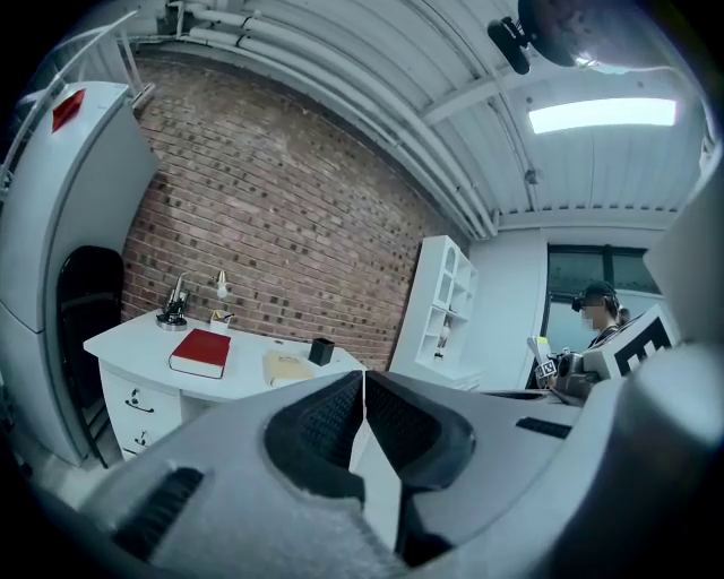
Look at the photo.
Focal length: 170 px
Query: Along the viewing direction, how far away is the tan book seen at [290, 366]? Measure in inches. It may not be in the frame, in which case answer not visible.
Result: The depth is 23.5 inches.
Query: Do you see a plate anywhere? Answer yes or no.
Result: no
